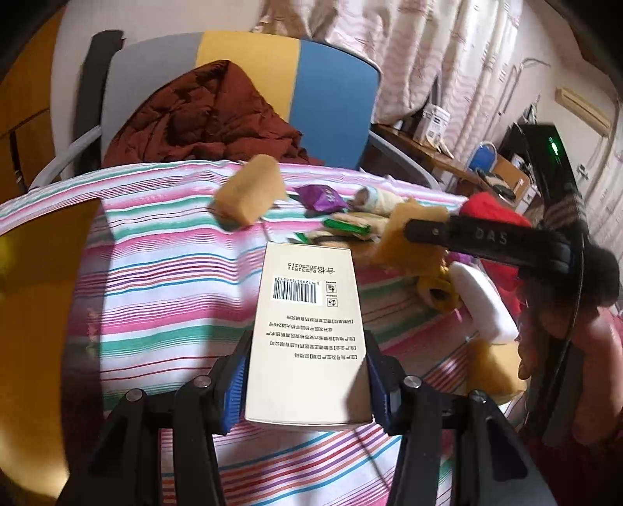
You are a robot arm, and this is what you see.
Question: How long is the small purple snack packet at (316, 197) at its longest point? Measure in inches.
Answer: I'd put the small purple snack packet at (316, 197) at 2 in.

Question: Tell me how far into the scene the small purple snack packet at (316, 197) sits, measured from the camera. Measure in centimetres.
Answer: I'd say 29 cm.

